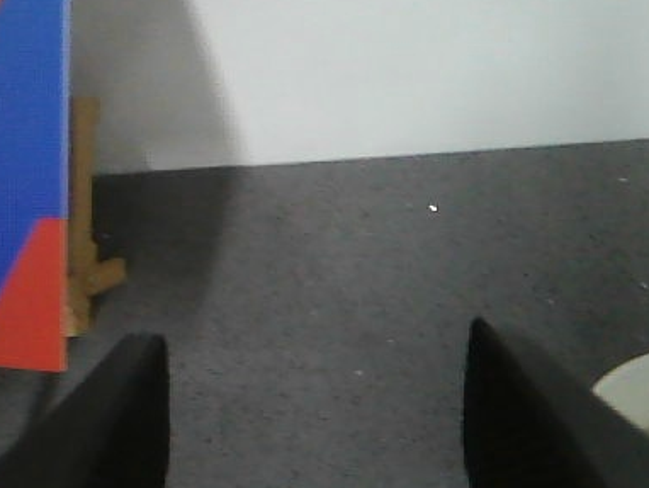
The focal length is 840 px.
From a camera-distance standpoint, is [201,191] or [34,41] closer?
[34,41]

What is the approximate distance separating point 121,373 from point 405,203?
50.9cm

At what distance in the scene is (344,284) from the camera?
0.577 meters

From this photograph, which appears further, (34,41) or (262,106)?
(262,106)

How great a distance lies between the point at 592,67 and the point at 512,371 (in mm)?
469

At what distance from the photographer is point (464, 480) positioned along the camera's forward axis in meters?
0.476

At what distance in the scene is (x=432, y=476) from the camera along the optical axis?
48.2 centimetres

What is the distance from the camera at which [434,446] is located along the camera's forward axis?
0.492 metres

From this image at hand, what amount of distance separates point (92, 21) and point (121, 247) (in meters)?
0.178

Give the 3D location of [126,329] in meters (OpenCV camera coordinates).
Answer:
(-0.141, 0.060, 0.612)

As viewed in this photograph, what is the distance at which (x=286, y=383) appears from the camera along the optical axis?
545 mm

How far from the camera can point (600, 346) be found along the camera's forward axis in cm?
49.5

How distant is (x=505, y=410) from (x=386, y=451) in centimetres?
40.6

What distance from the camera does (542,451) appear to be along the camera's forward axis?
0.093 meters

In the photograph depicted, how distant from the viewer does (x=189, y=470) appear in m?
0.530

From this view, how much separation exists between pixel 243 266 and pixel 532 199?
20.8cm

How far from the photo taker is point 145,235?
66.3cm

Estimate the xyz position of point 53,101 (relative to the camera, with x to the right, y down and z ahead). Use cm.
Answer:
(-13.5, -7.1, 41.6)

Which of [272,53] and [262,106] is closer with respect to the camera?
[272,53]

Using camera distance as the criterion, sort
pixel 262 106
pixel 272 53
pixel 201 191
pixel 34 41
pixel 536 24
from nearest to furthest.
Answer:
pixel 34 41 → pixel 536 24 → pixel 272 53 → pixel 262 106 → pixel 201 191

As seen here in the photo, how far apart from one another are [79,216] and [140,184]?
0.127 m

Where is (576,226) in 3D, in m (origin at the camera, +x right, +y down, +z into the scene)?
(0.162, -0.011, 0.547)

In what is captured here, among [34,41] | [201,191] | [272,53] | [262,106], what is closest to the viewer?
[34,41]
